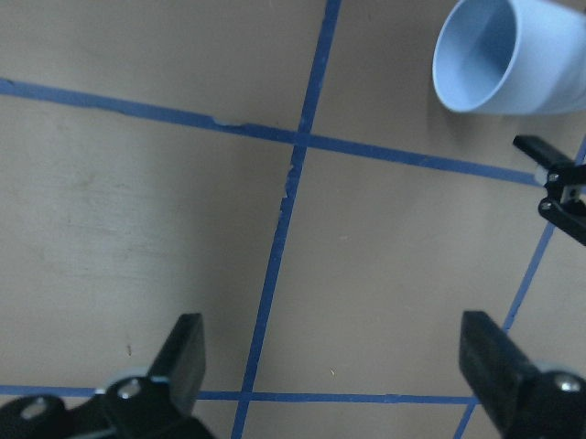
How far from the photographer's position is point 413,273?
14.55 inches

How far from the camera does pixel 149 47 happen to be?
269mm

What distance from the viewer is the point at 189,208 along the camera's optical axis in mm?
311

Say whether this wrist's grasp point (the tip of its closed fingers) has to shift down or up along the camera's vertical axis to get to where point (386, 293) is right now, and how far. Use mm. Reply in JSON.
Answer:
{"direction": "down", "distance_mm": 26}

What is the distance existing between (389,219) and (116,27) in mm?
235

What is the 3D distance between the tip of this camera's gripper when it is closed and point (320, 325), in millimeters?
218

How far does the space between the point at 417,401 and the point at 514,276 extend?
0.510 ft

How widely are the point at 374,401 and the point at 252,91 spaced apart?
0.31m

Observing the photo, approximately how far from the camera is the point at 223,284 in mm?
339

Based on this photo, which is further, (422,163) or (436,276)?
(436,276)

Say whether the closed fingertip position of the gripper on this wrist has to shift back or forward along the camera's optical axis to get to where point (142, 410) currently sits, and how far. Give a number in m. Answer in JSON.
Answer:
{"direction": "back", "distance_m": 0.069}

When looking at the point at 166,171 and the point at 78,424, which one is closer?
the point at 78,424

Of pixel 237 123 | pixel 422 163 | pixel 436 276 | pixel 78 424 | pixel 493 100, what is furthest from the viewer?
pixel 436 276

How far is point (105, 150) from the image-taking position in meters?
0.29

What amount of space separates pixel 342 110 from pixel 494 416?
0.23 m

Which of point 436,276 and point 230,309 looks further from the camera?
point 436,276

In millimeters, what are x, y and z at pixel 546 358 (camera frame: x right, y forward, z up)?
(253, 440, -144)

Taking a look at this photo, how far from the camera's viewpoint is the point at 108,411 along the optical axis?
9.1 centimetres

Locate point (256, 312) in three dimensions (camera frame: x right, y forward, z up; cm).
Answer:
(-3.6, 35.4, -7.8)

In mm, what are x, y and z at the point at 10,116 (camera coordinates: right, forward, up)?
(-182, 268, 64)

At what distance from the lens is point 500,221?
1.206 ft

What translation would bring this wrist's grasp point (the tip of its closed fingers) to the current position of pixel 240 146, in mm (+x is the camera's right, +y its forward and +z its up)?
(-54, 143, 89)

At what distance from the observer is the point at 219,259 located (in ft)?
1.08

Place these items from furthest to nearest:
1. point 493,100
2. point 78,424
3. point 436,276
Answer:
point 436,276, point 493,100, point 78,424

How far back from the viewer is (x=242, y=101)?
291 millimetres

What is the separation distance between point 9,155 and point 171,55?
12.3 cm

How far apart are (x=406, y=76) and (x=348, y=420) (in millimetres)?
321
